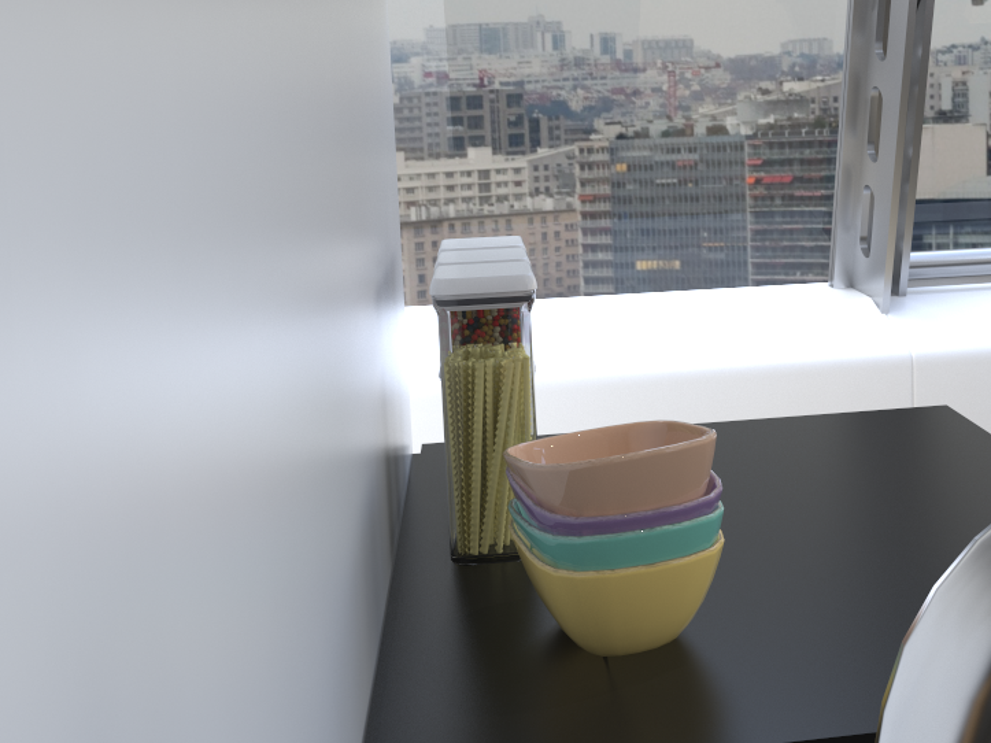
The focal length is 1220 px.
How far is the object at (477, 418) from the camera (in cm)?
146.9
